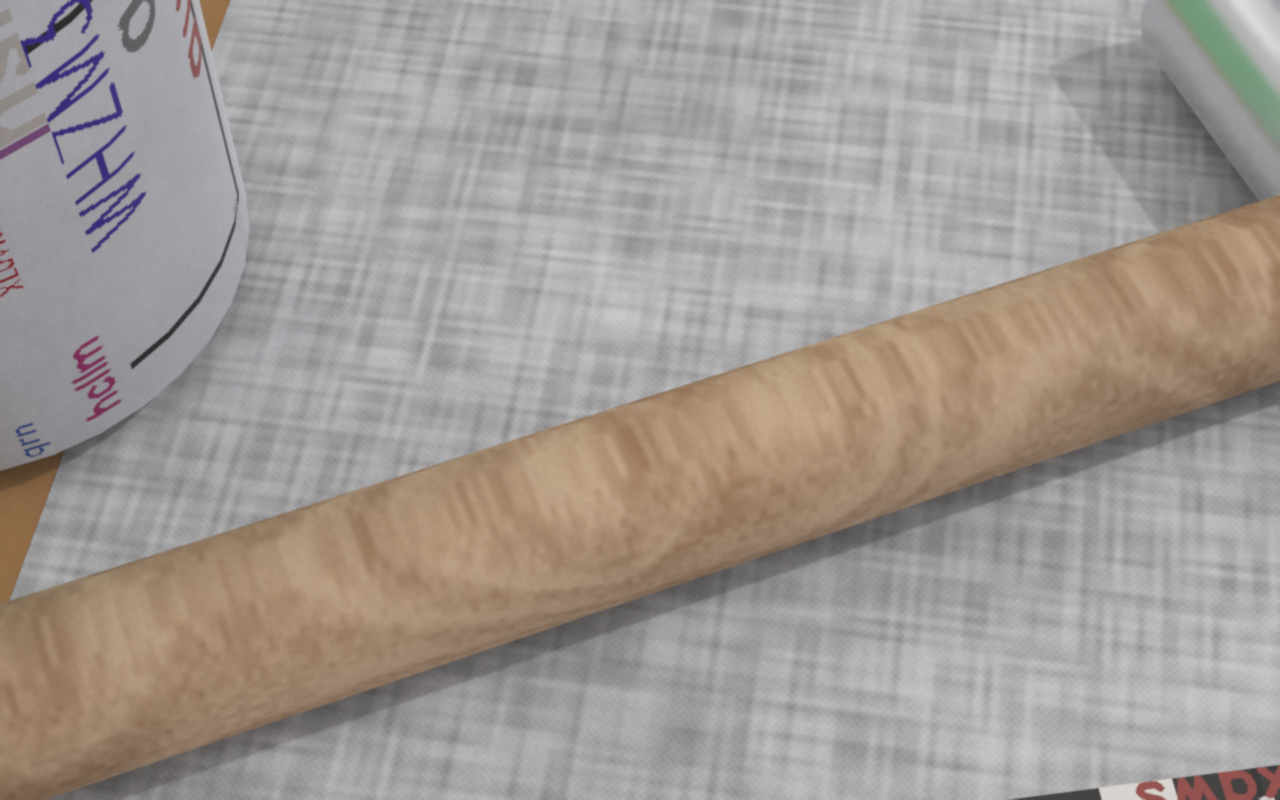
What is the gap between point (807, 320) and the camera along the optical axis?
0.321 m

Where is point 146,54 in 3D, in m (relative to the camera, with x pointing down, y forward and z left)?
(-0.043, 0.270, 0.061)

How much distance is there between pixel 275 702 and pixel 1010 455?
0.101 m

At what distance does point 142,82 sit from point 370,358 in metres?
0.062

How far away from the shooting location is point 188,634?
0.864ft

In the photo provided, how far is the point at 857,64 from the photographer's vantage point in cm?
35.1

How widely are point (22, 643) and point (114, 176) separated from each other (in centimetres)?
5.9

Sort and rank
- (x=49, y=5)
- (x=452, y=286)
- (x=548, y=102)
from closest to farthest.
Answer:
(x=49, y=5) → (x=452, y=286) → (x=548, y=102)

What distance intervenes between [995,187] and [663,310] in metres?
0.057

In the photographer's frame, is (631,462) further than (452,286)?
No

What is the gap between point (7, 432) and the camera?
294mm

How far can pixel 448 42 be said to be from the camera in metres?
0.355

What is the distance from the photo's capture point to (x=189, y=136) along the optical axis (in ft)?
0.946

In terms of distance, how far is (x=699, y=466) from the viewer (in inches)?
10.89

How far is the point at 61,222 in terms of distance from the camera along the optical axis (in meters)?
0.271

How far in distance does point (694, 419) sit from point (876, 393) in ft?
0.079

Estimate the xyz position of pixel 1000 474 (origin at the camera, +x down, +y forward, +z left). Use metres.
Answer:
(0.010, 0.295, -0.049)

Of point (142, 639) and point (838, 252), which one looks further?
point (838, 252)

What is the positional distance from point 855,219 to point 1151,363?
60mm

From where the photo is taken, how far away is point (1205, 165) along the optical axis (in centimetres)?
33.8

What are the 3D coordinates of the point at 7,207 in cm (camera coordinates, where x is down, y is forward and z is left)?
(-2.3, 26.3, 7.7)

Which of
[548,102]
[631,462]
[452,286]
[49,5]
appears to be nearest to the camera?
[49,5]

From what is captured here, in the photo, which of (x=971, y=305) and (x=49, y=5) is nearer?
(x=49, y=5)
